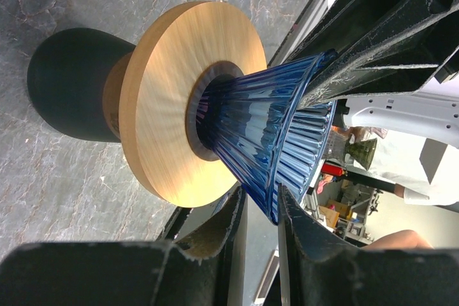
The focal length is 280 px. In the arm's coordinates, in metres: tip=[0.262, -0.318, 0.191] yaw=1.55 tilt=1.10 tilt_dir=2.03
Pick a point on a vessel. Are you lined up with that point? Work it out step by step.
Vessel: at (67, 83)
Spot straight below the gripper: (203, 169)
Error right in the picture: about -0.012 m
Error up in the picture: about 0.043 m
Picture right, in the arm's axes = (cos(yaw), sin(yaw)) = (cos(1.55), sin(1.55)) = (0.021, 1.000)
Picture up, in the arm's axes = (-sin(yaw), cos(yaw)) = (-1.000, 0.021)
Move = error right * picture right + error up * picture up = -0.012 * (0.021, 1.000) + 0.043 * (-1.000, 0.021) = (-0.043, -0.011) m
Target = tip + move = (0.262, -0.318) + (-0.043, -0.011) = (0.219, -0.329) m
Distance to move = sqrt((-0.043)^2 + (-0.011)^2) = 0.044 m
Lined up (within 0.02 m)? 0.044 >= 0.02, so no
